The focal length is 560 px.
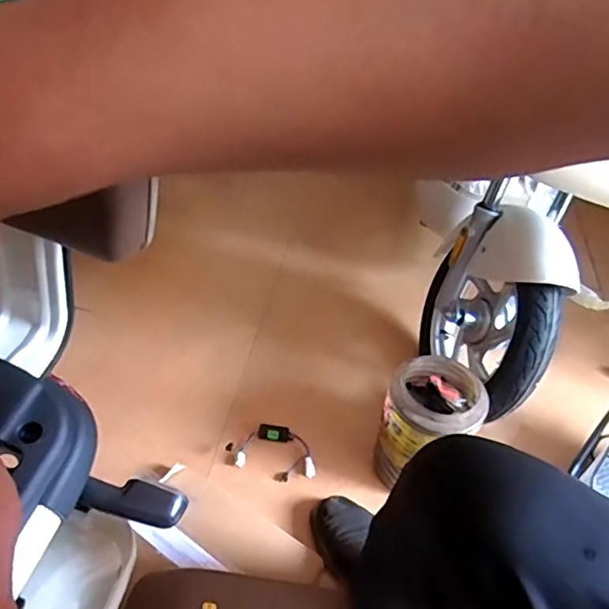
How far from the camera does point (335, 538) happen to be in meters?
0.883

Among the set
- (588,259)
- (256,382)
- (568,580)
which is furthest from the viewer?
(588,259)

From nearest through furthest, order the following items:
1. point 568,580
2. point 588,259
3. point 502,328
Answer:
point 568,580, point 502,328, point 588,259

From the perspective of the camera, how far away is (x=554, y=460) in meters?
1.095

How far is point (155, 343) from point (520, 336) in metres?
0.692

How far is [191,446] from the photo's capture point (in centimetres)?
104.2

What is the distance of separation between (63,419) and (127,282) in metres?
0.771

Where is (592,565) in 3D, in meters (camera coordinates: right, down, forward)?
(0.194, 0.175, 0.378)

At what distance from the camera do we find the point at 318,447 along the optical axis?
104.7cm

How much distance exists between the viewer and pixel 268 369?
45.47 inches

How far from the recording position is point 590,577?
37.5cm

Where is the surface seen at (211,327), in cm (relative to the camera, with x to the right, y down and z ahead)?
(-19.3, 4.8, 116.1)

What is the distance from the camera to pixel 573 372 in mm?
1196

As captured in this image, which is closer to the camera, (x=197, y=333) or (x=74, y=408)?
(x=74, y=408)

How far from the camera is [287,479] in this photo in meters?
0.999

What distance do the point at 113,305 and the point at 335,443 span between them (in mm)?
508

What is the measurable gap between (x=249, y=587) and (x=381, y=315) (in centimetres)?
64.1

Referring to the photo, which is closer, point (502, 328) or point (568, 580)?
point (568, 580)

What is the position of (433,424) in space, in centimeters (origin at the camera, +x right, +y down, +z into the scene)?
(19.3, 17.9, 84.1)

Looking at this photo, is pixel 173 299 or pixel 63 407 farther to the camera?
pixel 173 299

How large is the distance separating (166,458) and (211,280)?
1.188 ft

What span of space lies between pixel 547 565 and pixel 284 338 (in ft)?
2.739

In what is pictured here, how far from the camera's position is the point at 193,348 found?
3.785 ft
